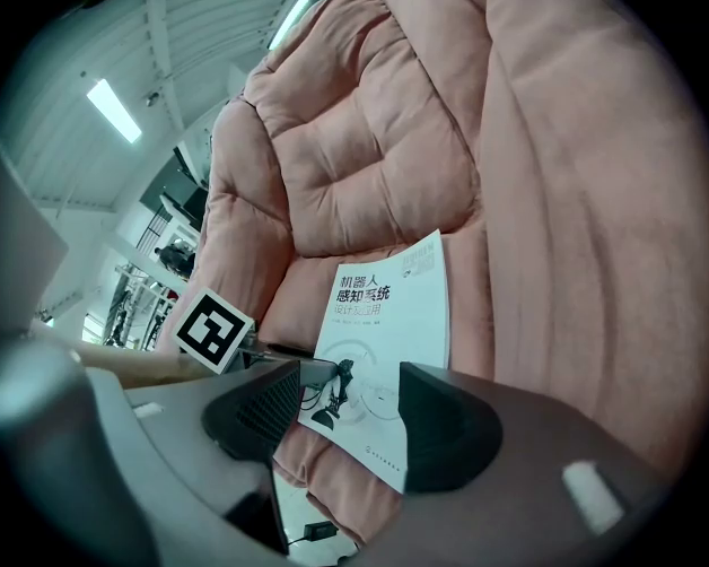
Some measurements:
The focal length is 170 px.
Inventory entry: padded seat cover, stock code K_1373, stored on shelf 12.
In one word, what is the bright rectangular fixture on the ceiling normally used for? Lighting
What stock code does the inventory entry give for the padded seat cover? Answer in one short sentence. The stock code is K_1373.
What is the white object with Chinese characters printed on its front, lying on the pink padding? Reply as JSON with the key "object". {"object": "book"}
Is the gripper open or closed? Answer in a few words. The gripper is open.
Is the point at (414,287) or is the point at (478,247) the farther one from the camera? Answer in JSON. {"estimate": "point at (414,287)"}
